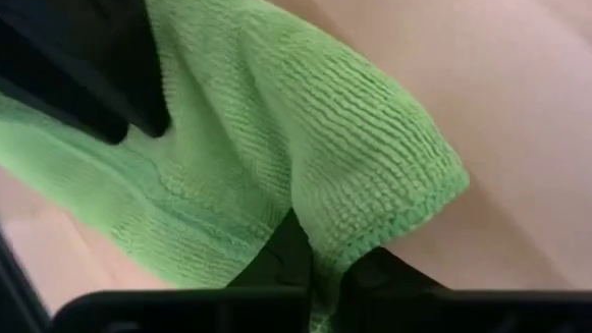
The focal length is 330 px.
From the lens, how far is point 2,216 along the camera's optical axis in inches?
6.94

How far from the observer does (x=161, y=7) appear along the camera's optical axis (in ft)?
0.351

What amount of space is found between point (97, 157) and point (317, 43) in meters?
0.110

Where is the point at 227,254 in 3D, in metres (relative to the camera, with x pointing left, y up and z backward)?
(0.025, -0.032, -0.120)

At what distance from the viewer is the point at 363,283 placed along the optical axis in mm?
65

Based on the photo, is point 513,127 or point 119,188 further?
point 119,188

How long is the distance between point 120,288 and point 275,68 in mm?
126

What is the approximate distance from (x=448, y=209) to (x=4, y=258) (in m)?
0.225

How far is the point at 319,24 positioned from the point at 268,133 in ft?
0.129

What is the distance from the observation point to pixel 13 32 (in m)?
0.096

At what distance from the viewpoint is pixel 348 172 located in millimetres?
83

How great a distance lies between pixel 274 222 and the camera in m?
0.113

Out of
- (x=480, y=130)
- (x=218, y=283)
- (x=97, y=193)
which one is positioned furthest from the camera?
(x=97, y=193)

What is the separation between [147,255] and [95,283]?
0.160 feet

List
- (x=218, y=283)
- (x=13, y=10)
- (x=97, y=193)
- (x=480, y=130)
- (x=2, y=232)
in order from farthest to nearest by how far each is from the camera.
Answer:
(x=2, y=232) > (x=97, y=193) > (x=218, y=283) > (x=480, y=130) > (x=13, y=10)

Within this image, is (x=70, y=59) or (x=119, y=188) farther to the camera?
(x=119, y=188)

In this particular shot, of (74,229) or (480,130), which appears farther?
(74,229)

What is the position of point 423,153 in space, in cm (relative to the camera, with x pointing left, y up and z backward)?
(-3.1, 0.3, -8.1)

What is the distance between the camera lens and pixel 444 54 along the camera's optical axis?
3.73 inches

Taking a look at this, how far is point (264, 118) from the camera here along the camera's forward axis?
0.337 ft

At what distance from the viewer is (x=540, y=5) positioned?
8.6cm

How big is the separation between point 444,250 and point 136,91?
10.6 cm

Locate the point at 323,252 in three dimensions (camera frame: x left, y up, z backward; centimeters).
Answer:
(-0.7, -2.1, -8.3)
